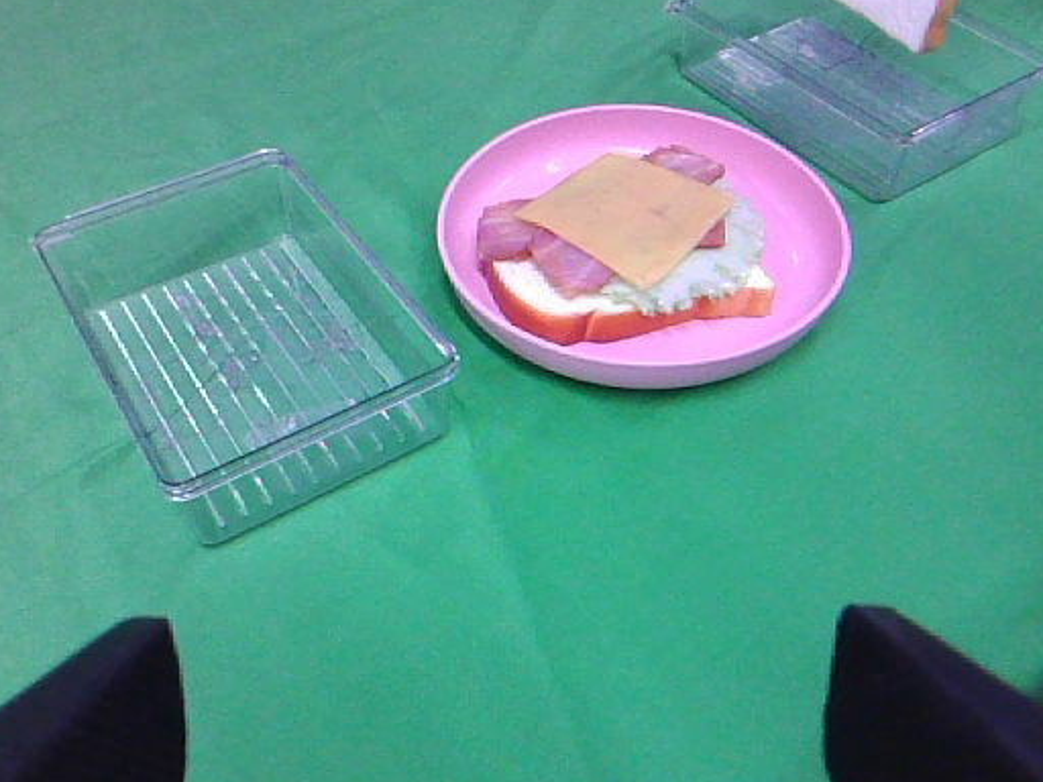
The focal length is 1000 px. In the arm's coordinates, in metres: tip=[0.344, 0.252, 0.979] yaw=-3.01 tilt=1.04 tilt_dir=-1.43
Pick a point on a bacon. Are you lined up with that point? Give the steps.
Bacon: at (502, 233)
Where the gripper would land if lowered vertically: below the picture
Offset right in the picture ~ 0.002 m
Offset up in the picture ~ 0.352 m
Picture right, in the arm's axes = (cos(yaw), sin(yaw)) = (cos(-3.01), sin(-3.01)) = (-0.991, -0.131)
Picture up, in the arm's axes = (-sin(yaw), cos(yaw)) = (0.131, -0.991)
Move = offset right * picture right + offset up * picture up = 0.002 * (-0.991, -0.131) + 0.352 * (0.131, -0.991) = (0.044, -0.349) m
New position = tip + move = (0.344, 0.252) + (0.044, -0.349) = (0.388, -0.097) m
Distance to move = sqrt(0.044**2 + (-0.349)**2) = 0.352 m
Lined up (within 0.02 m)? 0.352 >= 0.02, so no
